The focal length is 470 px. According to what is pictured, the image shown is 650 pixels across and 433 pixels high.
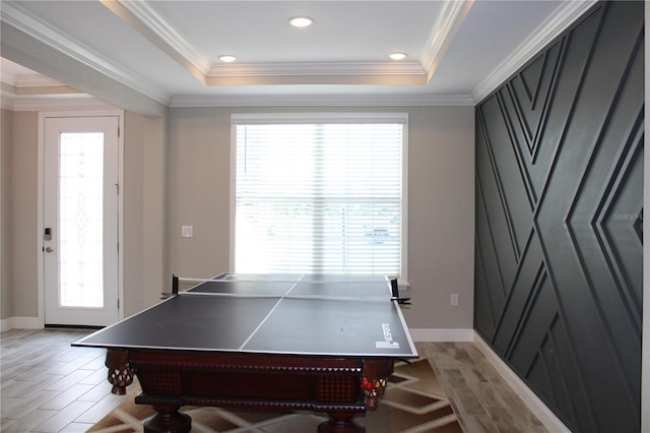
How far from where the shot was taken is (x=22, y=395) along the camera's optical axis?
3377 millimetres

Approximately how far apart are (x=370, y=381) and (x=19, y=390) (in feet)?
9.64

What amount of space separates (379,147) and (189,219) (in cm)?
214

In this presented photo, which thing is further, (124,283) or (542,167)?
(124,283)

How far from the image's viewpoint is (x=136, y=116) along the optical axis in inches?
200

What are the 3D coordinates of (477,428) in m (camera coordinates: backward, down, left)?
(-2.88, 1.30, -0.94)

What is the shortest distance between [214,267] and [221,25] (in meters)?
2.52

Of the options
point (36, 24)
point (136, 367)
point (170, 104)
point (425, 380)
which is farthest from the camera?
point (170, 104)

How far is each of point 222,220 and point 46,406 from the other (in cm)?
231

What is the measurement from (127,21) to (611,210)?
291 centimetres

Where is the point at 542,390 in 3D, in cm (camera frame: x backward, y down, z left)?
(-302, 112, -140)

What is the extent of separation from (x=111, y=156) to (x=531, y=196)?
167 inches

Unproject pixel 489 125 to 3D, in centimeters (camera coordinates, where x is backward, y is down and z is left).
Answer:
(-429, -83, -149)

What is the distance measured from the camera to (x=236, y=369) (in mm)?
1972

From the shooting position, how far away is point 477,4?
2.62 meters

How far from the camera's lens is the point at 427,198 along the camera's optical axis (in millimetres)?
4824

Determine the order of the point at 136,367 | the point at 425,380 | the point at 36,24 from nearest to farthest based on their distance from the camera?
1. the point at 136,367
2. the point at 36,24
3. the point at 425,380

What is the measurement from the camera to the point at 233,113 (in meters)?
4.95

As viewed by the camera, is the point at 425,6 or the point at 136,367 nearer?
the point at 136,367

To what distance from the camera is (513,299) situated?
360 cm

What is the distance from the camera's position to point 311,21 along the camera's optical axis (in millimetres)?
3297

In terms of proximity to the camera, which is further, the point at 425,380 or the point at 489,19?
the point at 425,380

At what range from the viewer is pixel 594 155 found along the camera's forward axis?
7.64 feet
